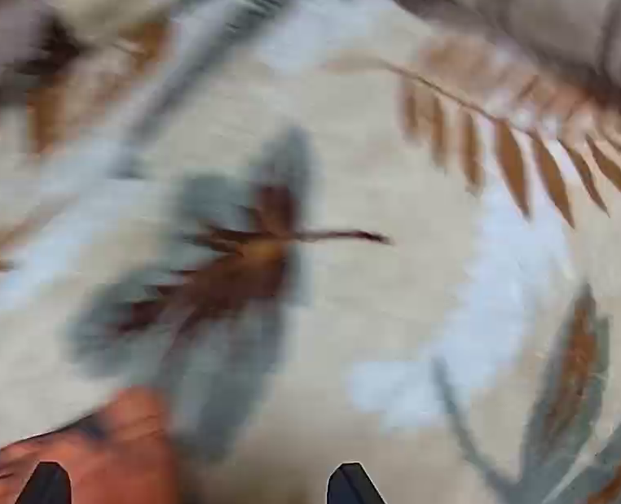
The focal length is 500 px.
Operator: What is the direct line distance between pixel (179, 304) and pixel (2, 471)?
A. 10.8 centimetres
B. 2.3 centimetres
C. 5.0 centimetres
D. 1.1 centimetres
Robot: A
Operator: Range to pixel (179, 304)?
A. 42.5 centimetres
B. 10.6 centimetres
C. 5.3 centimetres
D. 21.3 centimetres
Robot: D
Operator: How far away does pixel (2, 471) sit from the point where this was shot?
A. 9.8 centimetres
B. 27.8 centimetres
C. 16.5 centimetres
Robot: C
